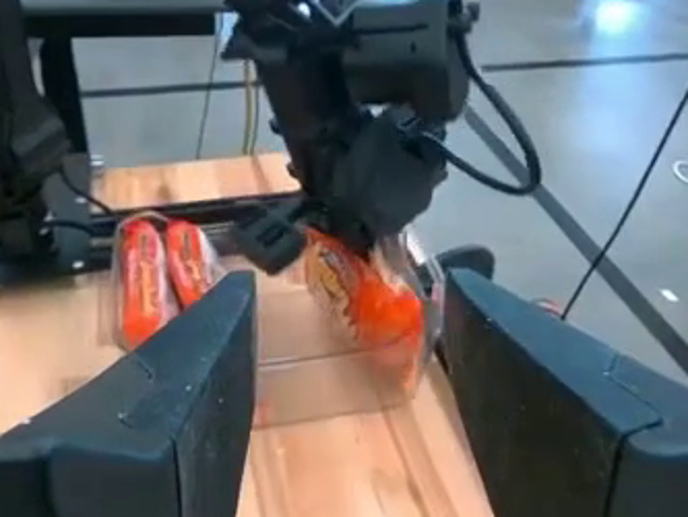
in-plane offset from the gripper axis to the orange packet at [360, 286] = 40 mm right and 198 mm down
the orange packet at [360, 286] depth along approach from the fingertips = 352 mm
